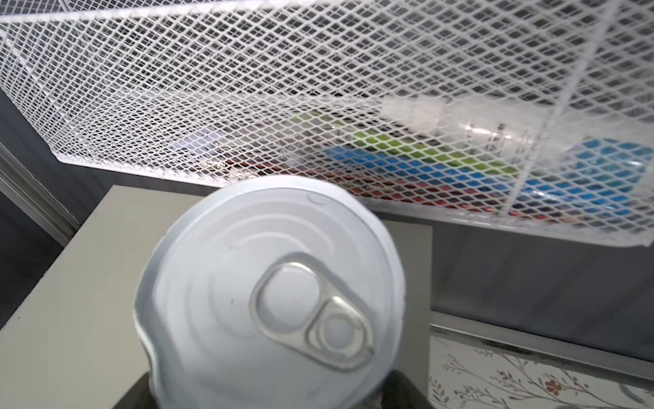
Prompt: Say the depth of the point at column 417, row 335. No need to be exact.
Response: Its depth is about 138 mm.

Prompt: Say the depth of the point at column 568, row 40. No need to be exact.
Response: Its depth is about 112 mm.

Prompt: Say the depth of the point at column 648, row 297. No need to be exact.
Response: Its depth is about 393 mm.

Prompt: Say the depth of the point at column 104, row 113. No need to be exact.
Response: Its depth is about 178 mm.

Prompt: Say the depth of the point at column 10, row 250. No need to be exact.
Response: Its depth is about 555 mm.

